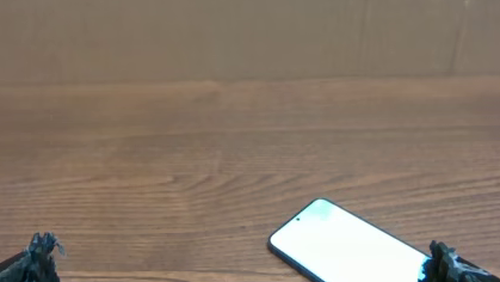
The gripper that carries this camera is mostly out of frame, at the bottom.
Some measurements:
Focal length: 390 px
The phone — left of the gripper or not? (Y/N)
N
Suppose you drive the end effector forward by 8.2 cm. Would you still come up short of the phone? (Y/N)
Y
